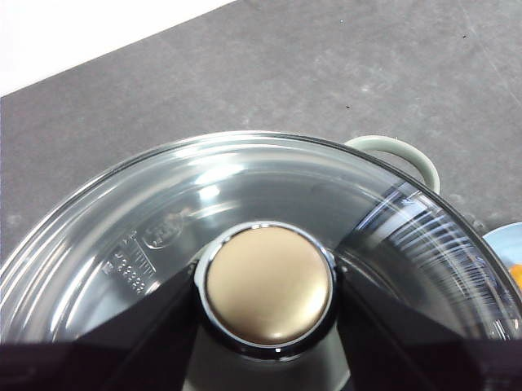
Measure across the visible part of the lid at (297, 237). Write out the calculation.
Real size ≈ 18.4 cm
Opposite edges: (26, 237), (478, 237)
Size in pixels = 478 − 26 = 452 px
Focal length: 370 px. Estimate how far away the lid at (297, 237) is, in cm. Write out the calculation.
Distance = focal length × real size ÷ size in pixels = 370 × 18.4 ÷ 452 = 15.1 cm
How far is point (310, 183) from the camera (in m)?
0.176
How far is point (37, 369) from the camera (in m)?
0.053
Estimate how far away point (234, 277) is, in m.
0.105
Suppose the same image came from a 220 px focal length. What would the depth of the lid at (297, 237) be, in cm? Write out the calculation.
Distance = focal length × real size ÷ size in pixels = 220 × 18.4 ÷ 452 = 9.0 cm
